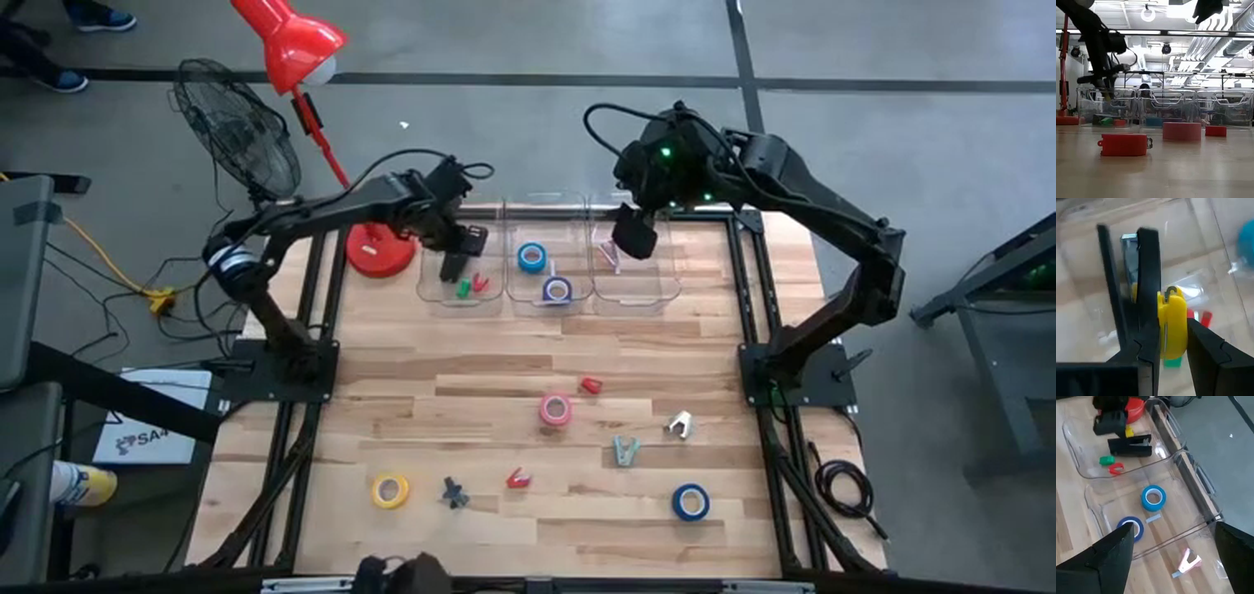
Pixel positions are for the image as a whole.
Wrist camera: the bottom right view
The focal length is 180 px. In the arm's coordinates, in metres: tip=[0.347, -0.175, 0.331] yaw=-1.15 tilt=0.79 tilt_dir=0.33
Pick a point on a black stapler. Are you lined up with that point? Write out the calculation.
Black stapler: at (1131, 447)
Going straight down, the gripper lands at: (1150, 567)
Gap right in the picture ~ -0.063 m
Gap up in the picture ~ 0.301 m
Picture right, in the arm's axes = (cos(yaw), sin(yaw)) = (cos(-1.15), sin(-1.15)) = (0.408, -0.913)
Picture up, in the arm's axes = (-sin(yaw), cos(yaw)) = (0.913, 0.408)
Move = gap right * picture right + gap up * picture up = -0.063 * (0.408, -0.913) + 0.301 * (0.913, 0.408) = (0.249, 0.180) m
Goal = tip + move = (0.347, -0.175) + (0.249, 0.180) = (0.596, 0.005) m
Distance to move = sqrt(0.249**2 + 0.180**2) = 0.307 m
Lined up (within 0.02 m)? 0.307 >= 0.02, so no
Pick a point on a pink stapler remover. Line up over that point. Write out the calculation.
Pink stapler remover: at (1187, 561)
Going straight down, the gripper lands at: (1150, 567)
Gap right in the picture ~ 0.088 m
Gap up in the picture ~ 0.014 m
Picture right, in the arm's axes = (cos(yaw), sin(yaw)) = (cos(-1.15), sin(-1.15)) = (0.408, -0.913)
Picture up, in the arm's axes = (-sin(yaw), cos(yaw)) = (0.913, 0.408)
Move = gap right * picture right + gap up * picture up = 0.088 * (0.408, -0.913) + 0.014 * (0.913, 0.408) = (0.049, -0.075) m
Goal = tip + move = (0.347, -0.175) + (0.049, -0.075) = (0.396, -0.250) m
Distance to move = sqrt(0.049**2 + (-0.075)**2) = 0.090 m
Lined up before the move (within 0.02 m)? 0.090 >= 0.02, so no
